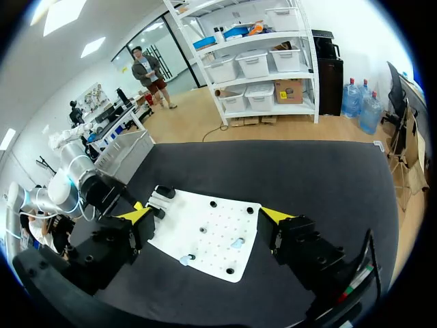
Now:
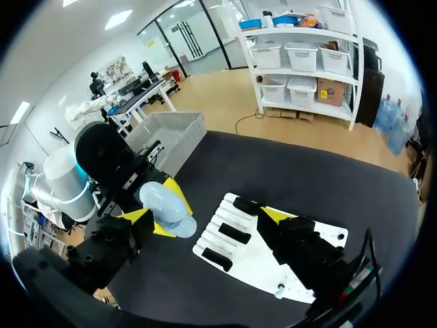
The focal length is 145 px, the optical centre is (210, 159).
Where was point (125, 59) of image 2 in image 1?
[101, 87]
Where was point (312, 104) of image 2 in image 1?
[272, 107]
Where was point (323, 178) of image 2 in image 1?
[235, 162]
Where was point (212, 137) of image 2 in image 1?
[156, 148]
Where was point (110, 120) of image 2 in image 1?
[91, 148]
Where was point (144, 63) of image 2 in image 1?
[118, 89]
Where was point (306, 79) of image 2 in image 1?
[264, 84]
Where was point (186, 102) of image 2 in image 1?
[158, 125]
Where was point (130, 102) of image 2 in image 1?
[106, 128]
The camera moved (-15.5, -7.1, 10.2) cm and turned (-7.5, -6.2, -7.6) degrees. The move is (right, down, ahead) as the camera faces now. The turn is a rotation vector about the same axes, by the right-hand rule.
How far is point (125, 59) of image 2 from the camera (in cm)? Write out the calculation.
Match in image 1: (101, 87)
Lens distortion: too large to triangulate
Depth by eye ≈ 293.7 cm
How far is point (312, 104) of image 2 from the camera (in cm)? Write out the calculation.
Match in image 1: (272, 107)
Lens distortion: too large to triangulate
Depth by eye ≈ 113.1 cm
